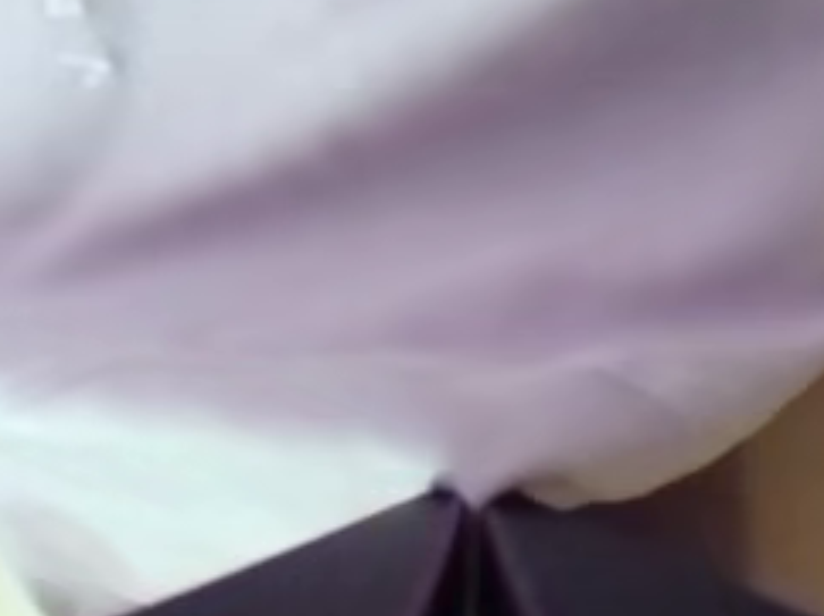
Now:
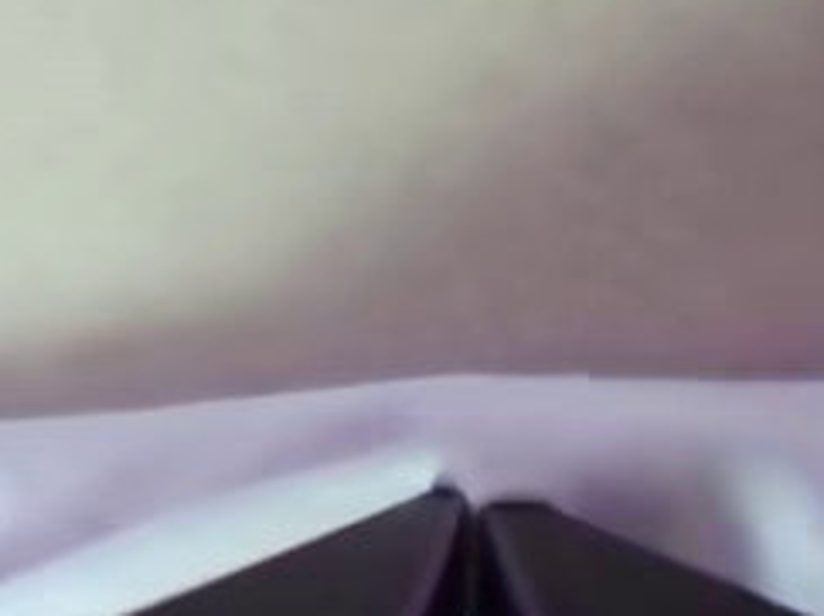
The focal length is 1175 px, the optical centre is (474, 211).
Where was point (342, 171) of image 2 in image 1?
out of view
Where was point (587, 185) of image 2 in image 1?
out of view
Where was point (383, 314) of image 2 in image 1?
out of view
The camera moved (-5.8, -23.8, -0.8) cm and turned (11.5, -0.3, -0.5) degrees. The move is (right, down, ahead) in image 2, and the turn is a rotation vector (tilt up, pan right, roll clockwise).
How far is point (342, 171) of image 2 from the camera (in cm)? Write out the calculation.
In image 1: out of view, so can't triangulate
Depth by eye ≈ 15.7 cm
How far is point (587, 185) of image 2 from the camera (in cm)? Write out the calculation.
In image 1: out of view, so can't triangulate
Depth by eye ≈ 14.1 cm
